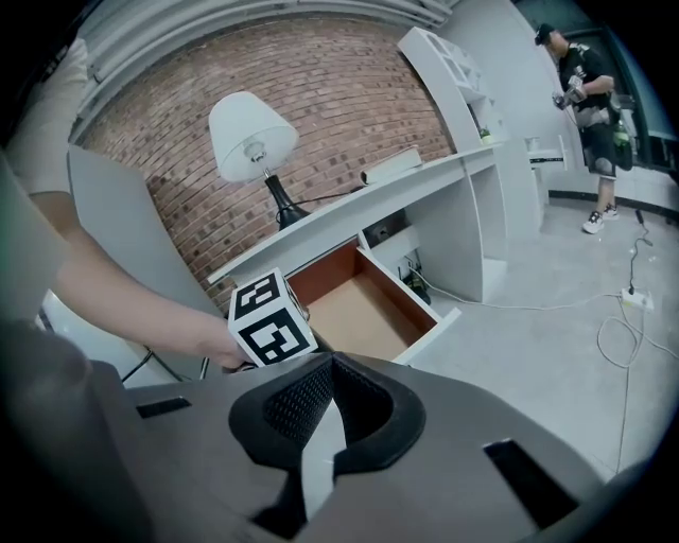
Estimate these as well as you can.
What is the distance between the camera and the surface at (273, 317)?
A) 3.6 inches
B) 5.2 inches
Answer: B
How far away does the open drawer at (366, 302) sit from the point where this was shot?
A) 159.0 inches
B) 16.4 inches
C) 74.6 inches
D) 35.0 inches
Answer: B
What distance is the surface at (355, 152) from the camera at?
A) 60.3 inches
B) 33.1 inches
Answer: B
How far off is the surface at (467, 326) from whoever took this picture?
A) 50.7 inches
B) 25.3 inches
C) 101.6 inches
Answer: B
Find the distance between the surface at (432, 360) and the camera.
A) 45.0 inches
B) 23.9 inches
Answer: B
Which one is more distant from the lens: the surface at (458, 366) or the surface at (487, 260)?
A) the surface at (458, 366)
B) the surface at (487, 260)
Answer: B
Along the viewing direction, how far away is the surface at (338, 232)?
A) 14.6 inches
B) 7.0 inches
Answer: A
